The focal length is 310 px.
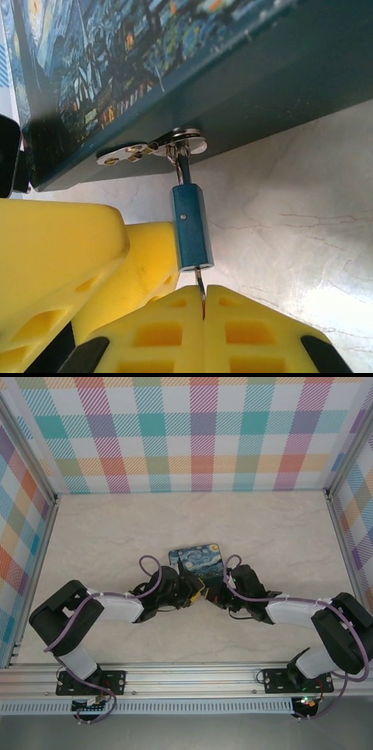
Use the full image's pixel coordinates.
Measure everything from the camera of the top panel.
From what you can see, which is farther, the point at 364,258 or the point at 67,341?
the point at 67,341

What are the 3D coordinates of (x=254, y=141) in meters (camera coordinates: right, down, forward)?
(0.029, -0.020, 0.131)

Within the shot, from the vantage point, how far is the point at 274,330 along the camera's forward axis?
0.065 m

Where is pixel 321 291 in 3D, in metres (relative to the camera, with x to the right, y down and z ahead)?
(0.052, 0.040, 0.115)

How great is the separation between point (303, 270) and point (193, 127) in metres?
0.075

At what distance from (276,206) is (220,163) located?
3.8cm

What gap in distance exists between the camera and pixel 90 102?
8.2 centimetres

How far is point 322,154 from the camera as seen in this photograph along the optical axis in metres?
0.109

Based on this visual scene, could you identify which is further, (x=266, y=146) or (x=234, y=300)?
(x=266, y=146)

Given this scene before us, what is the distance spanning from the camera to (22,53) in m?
0.128

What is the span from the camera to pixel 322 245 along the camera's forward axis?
0.370 ft

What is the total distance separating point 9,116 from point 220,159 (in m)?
0.631

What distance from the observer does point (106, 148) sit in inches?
3.30

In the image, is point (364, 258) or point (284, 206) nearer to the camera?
point (364, 258)

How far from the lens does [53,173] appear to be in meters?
0.108

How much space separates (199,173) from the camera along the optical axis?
0.166 meters

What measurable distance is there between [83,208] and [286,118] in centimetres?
6.9
